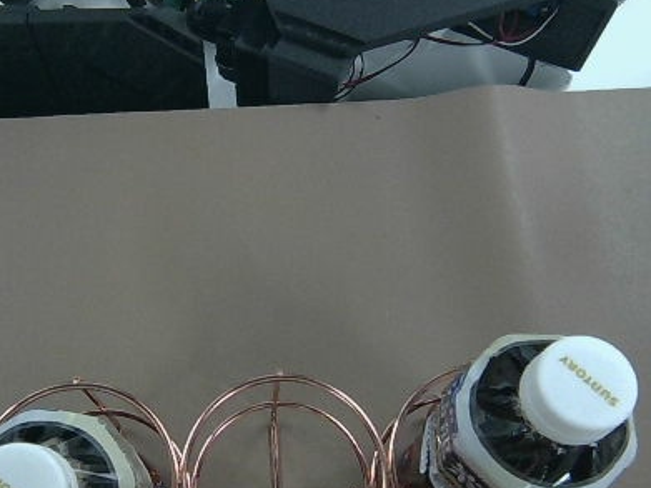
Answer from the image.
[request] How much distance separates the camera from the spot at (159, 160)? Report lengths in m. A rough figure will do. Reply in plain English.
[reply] The estimated depth of the spot at (159, 160) from the camera is 0.49 m.
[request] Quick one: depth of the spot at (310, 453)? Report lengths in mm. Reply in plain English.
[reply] The depth of the spot at (310, 453) is 431 mm.
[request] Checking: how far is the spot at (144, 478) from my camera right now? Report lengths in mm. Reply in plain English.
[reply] From the lens, the spot at (144, 478) is about 278 mm away.
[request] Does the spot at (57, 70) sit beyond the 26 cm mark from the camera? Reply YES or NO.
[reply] YES
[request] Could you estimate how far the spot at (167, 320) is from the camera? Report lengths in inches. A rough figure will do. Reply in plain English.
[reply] Relative to the camera, the spot at (167, 320) sits at a depth of 18 in.
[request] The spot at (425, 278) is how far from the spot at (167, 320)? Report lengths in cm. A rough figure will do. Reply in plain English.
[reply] The spot at (167, 320) and the spot at (425, 278) sit about 16 cm from each other.
